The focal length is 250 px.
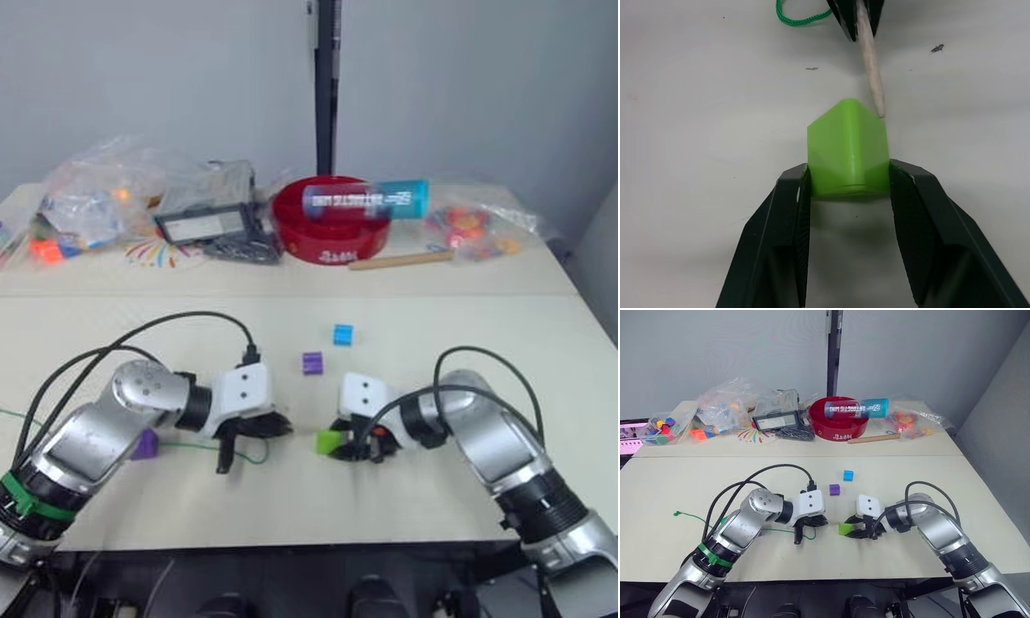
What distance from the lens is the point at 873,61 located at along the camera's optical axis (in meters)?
0.105

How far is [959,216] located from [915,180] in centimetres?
1.5

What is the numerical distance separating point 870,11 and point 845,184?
0.072m

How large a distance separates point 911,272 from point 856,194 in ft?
0.092

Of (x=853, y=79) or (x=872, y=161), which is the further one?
(x=853, y=79)

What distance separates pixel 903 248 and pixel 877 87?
0.208 ft

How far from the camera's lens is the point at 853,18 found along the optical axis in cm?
10.2

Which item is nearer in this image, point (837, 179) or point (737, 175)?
point (837, 179)

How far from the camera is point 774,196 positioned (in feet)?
0.231

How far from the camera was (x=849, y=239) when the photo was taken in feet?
0.311

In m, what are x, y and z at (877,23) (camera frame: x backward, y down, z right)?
(-0.105, -0.054, 0.022)

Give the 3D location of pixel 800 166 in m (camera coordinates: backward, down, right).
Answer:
(-0.094, 0.005, -0.009)

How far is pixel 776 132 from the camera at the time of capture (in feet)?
0.379

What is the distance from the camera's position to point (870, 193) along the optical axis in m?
0.084

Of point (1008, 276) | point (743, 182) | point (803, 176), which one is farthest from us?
point (743, 182)

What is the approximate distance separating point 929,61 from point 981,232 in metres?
0.089

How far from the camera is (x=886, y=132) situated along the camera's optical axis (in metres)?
0.100

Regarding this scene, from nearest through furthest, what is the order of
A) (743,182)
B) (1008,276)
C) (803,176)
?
(1008,276) → (803,176) → (743,182)

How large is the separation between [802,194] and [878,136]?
38mm

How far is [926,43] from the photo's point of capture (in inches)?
4.94

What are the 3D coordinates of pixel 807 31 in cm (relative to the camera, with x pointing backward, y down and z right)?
(-13.5, -6.5, -1.0)

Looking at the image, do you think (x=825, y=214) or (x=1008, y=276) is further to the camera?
(x=825, y=214)

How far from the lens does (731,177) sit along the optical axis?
109 mm
